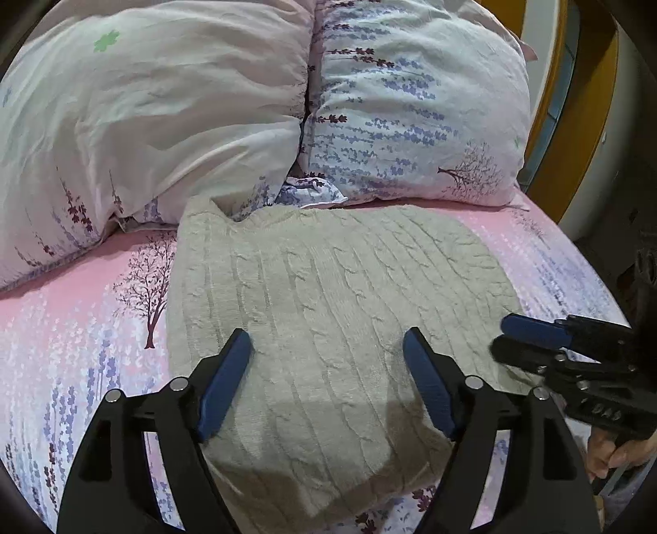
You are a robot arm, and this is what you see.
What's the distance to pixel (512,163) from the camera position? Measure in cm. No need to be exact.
29
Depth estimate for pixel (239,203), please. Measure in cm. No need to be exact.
22
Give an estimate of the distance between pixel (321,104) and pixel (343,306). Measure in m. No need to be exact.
0.22
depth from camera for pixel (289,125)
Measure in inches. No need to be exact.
9
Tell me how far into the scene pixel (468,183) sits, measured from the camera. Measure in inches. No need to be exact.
11
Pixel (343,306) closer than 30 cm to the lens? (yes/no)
yes
